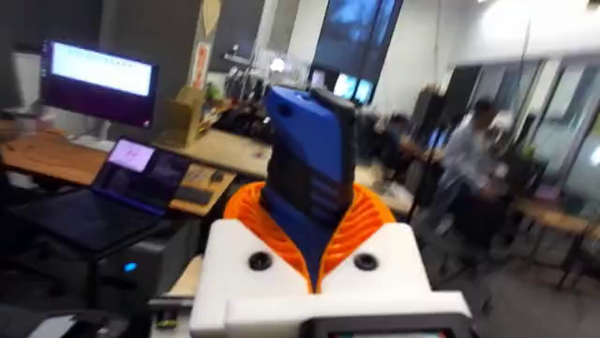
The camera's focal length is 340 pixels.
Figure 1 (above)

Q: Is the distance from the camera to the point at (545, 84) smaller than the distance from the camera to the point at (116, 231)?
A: Nope.
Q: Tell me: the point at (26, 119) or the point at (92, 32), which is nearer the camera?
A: The point at (26, 119).
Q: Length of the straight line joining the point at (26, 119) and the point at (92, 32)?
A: 1.40 metres.
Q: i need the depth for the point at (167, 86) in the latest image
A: 3.07 metres.
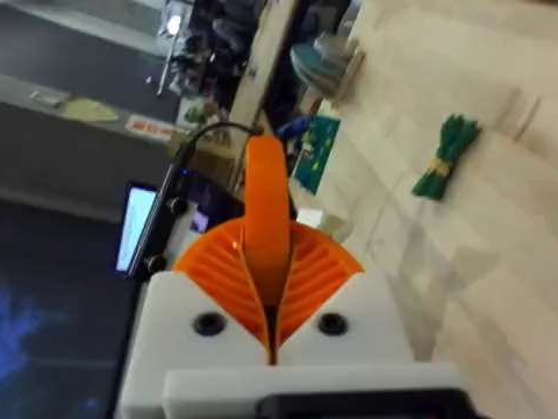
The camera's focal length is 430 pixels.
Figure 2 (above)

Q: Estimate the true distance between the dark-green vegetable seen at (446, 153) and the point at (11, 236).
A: 3.36 metres.
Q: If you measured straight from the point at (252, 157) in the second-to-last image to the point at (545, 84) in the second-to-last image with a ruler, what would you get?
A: 3.98 metres.
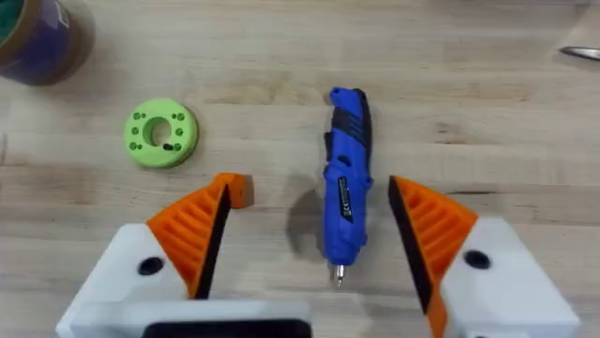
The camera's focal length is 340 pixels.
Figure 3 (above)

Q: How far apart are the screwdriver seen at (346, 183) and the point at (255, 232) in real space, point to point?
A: 0.13 metres.
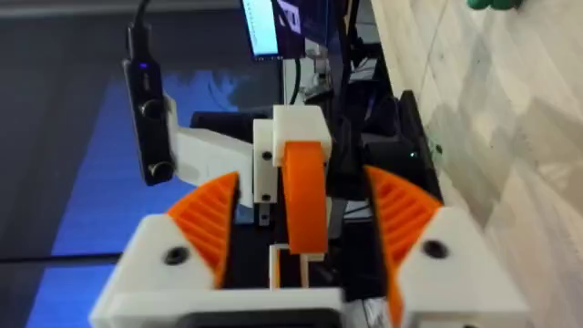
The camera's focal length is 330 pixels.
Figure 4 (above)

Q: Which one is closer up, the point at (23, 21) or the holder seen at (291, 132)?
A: The holder seen at (291, 132).
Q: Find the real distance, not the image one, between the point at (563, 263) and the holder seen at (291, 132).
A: 0.18 metres.
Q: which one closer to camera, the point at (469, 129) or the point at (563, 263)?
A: The point at (563, 263).
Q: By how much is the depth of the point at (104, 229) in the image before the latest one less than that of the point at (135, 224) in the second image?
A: 1.70 metres.
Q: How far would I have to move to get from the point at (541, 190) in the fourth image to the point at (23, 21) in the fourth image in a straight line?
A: 4.50 metres.
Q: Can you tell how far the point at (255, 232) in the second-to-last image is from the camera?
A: 0.42 metres.
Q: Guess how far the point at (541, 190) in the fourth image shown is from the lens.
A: 0.22 metres.
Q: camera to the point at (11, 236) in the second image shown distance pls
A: 3.04 metres.
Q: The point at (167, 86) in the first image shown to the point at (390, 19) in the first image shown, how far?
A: 4.15 metres.
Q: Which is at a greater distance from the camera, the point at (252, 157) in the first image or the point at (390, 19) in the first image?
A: The point at (390, 19) in the first image.
